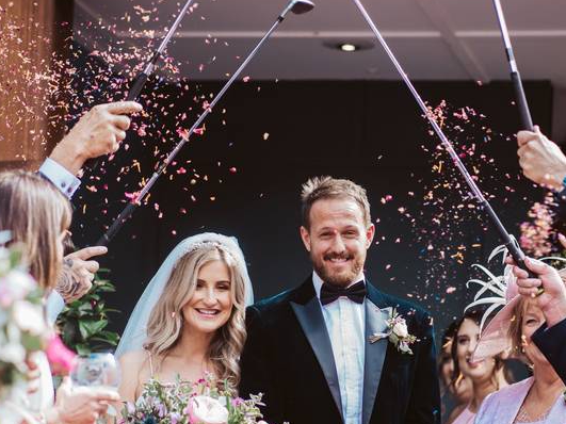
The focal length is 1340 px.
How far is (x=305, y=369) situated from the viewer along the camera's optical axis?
5025 mm

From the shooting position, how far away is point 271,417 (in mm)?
5021

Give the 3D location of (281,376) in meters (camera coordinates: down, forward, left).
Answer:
(0.62, 5.06, 0.00)

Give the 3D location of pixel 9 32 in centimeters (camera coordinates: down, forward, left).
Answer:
(-92, 685, 141)

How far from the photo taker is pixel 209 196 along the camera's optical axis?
377 inches

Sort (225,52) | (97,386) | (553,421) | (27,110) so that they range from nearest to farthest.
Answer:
(97,386) → (553,421) → (27,110) → (225,52)

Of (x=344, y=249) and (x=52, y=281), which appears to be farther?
(x=344, y=249)

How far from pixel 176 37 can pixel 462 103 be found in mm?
2241

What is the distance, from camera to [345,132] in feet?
30.7

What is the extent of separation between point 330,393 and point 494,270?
464 cm

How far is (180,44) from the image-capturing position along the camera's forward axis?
8.18 meters

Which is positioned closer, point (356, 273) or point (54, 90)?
point (356, 273)

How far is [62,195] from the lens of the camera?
13.3 ft

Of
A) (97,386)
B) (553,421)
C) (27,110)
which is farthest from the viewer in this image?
(27,110)

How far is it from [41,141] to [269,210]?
10.1ft

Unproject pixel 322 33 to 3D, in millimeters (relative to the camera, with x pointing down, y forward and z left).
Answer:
(-1060, 7940, -234)

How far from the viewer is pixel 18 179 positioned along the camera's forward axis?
391 cm

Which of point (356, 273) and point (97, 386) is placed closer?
point (97, 386)

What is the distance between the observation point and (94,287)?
540 centimetres

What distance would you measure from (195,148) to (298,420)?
4623mm

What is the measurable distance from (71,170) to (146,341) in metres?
1.04

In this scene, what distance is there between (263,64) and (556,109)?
7.00 feet

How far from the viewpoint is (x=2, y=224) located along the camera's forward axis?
381cm
